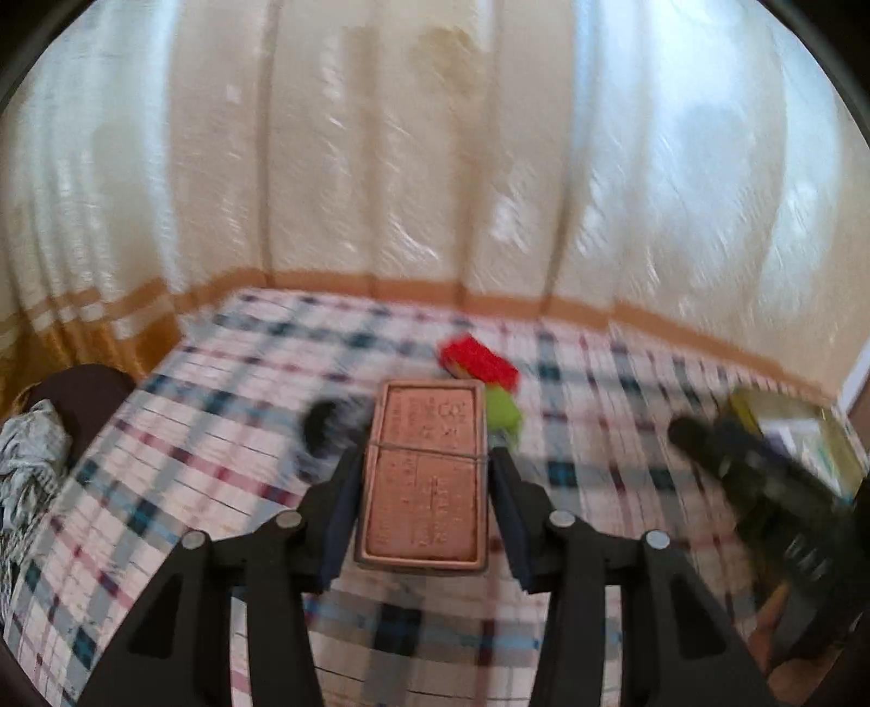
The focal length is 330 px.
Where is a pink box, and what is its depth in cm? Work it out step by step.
Location: (426, 473)
Endpoints: (364, 475), (486, 475)
Apparent size = 486 - 364 = 122 px
Actual size: about 4.2 cm
Distance = focal length * actual size / apparent size = 330 * 4.2 / 122 = 11.4 cm
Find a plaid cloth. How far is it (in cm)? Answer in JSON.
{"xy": [218, 435], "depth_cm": 19.5}
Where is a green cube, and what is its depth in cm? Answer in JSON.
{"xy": [503, 411], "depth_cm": 19.4}
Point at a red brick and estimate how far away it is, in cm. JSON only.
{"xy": [479, 362], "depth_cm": 25.0}
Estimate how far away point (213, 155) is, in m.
0.242
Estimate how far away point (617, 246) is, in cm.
26.8
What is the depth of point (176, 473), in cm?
16.5
